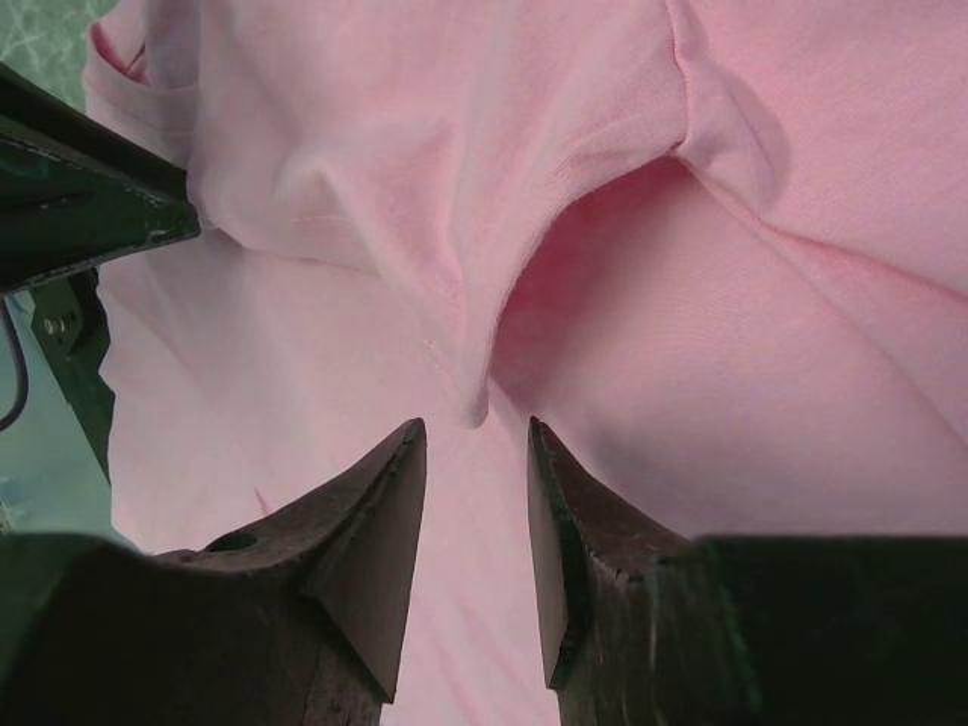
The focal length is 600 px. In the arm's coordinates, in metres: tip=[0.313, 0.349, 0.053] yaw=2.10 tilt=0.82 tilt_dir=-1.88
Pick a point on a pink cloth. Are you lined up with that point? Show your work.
Pink cloth: pixel (660, 227)
Going straight down, the gripper lands at: (545, 395)
Offset right in the picture: about 0.032 m
Offset up in the picture: about 0.050 m
Picture right, in the arm's axes = (cos(yaw), sin(yaw)) = (cos(2.10), sin(2.10)) = (-0.505, 0.863)
Picture up, in the arm's axes = (-sin(yaw), cos(yaw)) = (-0.863, -0.505)
Move = offset right * picture right + offset up * picture up = 0.032 * (-0.505, 0.863) + 0.050 * (-0.863, -0.505) = (-0.059, 0.002) m
Goal = tip + move = (0.313, 0.349) + (-0.059, 0.002) = (0.254, 0.351) m
Distance to move = sqrt((-0.059)^2 + 0.002^2) = 0.059 m
Lined up (within 0.02 m)? 0.059 >= 0.02, so no
